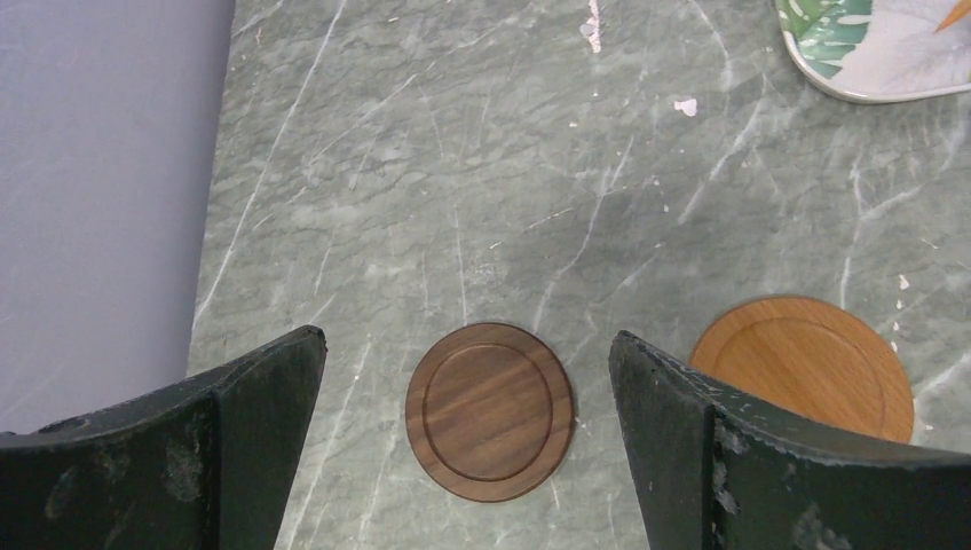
For the dark walnut coaster at <490, 394>, is its width over 20 cm? No.
How far is the dark walnut coaster at <490, 394> from me, looking through this camera? No need to be exact. About 26 cm.
